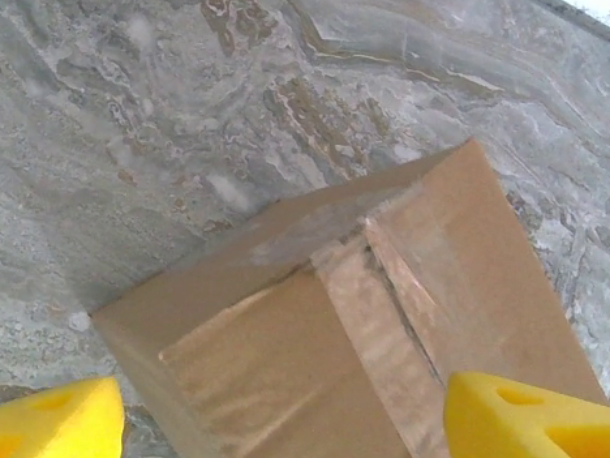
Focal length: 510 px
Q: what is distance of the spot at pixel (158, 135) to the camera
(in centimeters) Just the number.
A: 29.8
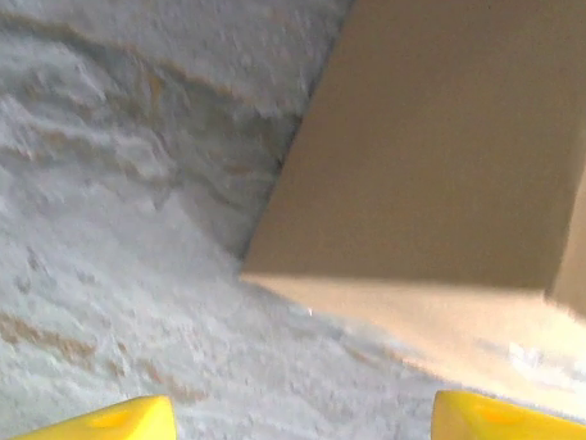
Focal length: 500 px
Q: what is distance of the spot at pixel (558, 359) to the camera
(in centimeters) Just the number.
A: 13.2
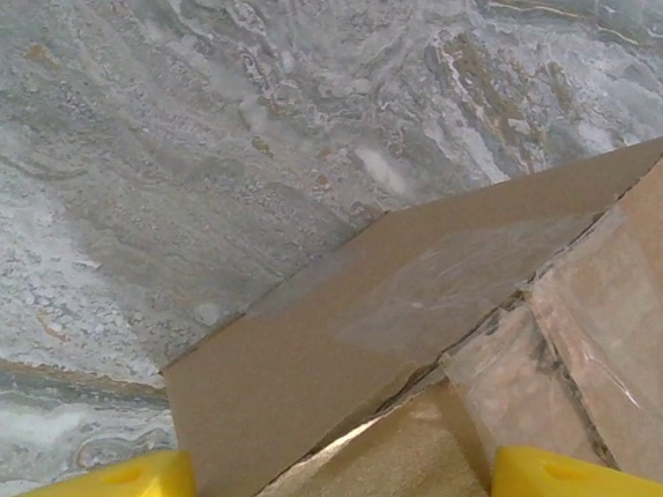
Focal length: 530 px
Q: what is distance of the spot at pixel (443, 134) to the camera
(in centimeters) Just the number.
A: 29.3
